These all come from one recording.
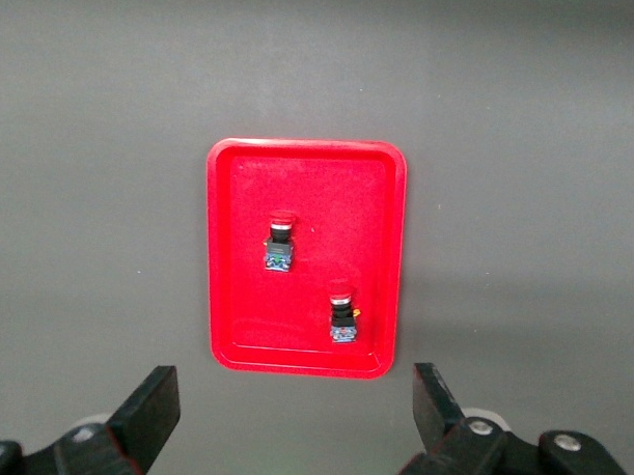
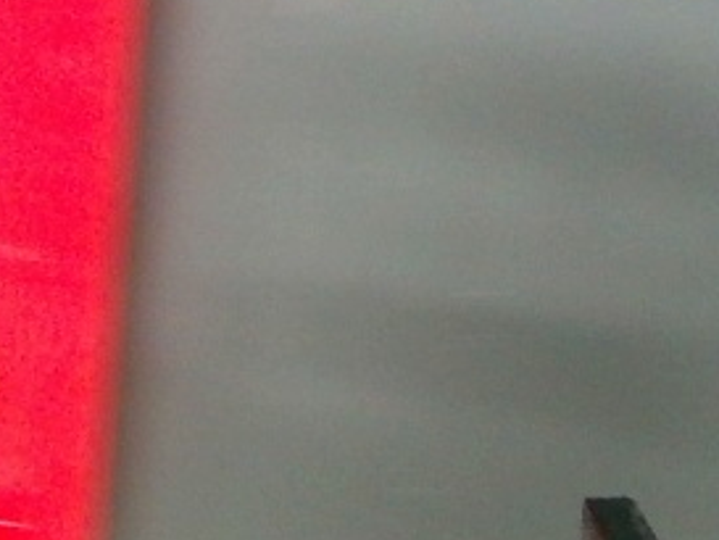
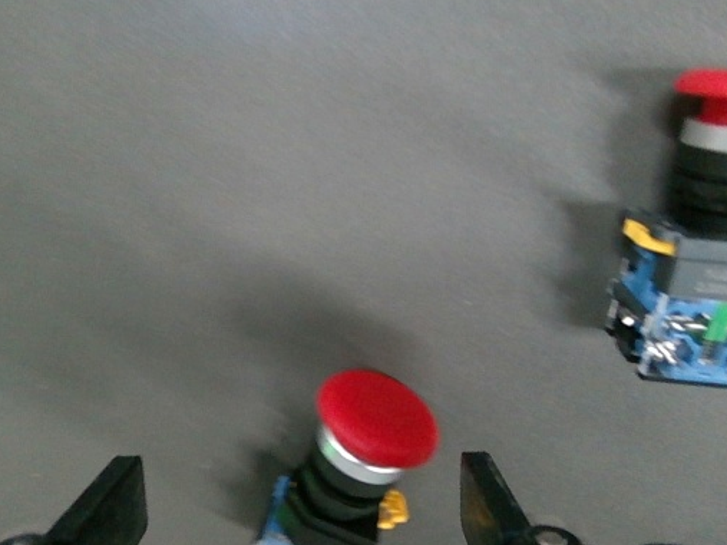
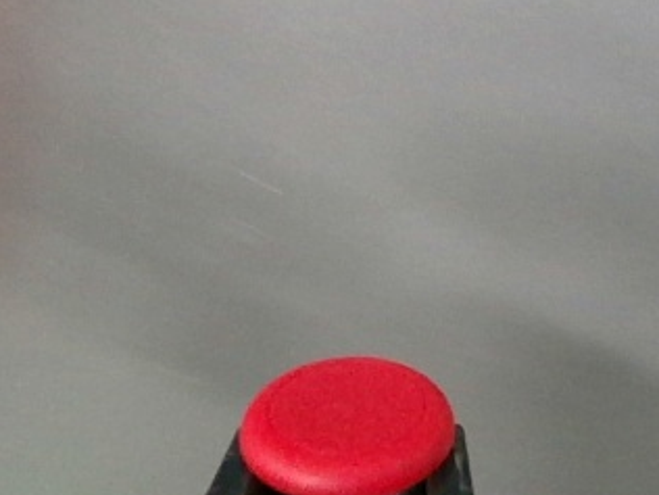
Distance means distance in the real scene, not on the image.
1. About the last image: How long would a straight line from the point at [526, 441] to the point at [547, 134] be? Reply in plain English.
Looks like 10.9 centimetres.
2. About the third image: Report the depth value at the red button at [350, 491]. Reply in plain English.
Depth: 17.0 centimetres.
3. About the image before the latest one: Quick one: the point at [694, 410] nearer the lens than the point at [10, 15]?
No
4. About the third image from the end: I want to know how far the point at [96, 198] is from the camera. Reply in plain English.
About 34.2 centimetres from the camera.
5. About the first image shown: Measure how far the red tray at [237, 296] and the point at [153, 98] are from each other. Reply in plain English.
roughly 30.3 centimetres
